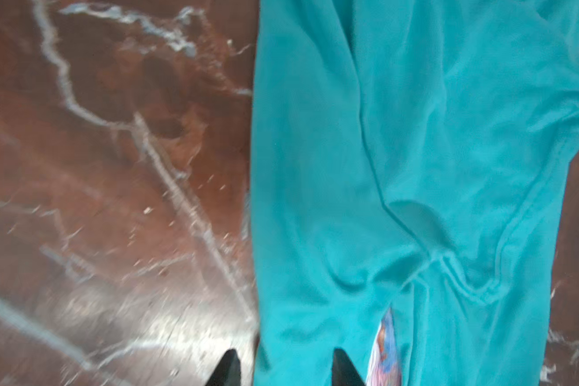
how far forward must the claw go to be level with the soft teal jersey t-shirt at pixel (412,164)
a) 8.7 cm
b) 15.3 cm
a
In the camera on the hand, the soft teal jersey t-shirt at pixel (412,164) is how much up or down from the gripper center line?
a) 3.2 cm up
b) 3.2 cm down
a
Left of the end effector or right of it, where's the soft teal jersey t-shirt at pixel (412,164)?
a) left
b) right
b
